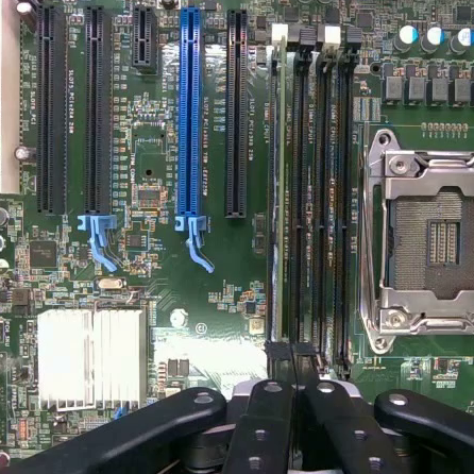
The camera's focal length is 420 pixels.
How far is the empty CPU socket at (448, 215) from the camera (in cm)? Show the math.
Actual span ~ 8.3 cm
Edge pixels: (448, 151), (448, 333)
Span in the image = 333 - 151 = 182 px
Distance from the camera = focal length * actual span / span in the image = 420 * 8.3 / 182 = 19.2 cm
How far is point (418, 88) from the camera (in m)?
0.187
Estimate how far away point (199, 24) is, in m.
0.182
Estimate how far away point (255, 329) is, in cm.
19.2
